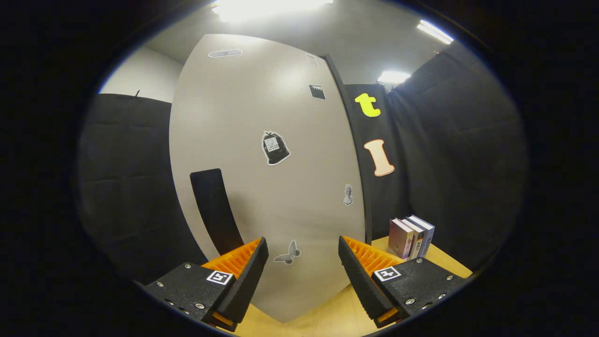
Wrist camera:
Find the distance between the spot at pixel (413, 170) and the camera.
96.1cm

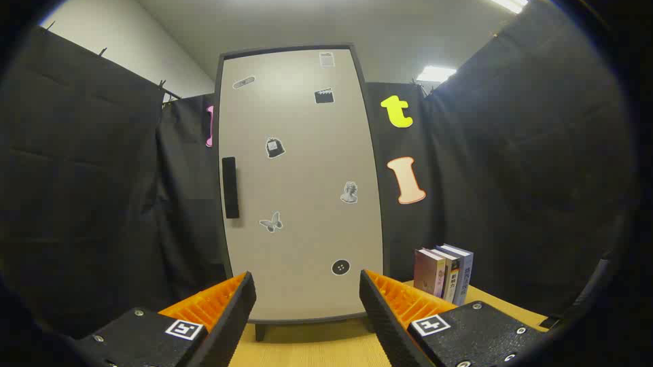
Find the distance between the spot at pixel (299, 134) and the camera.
47.0cm

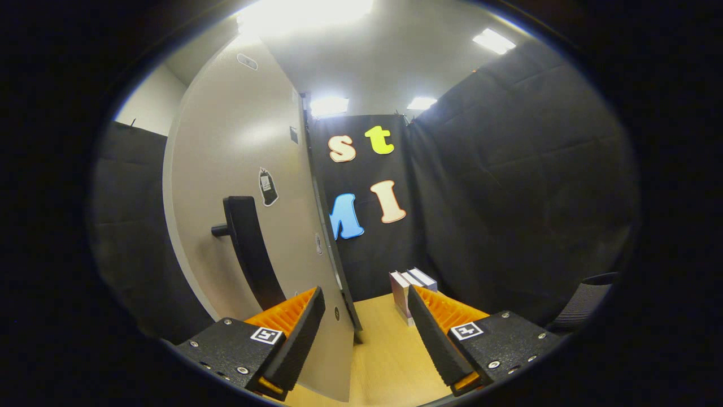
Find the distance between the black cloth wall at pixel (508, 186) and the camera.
64.4cm

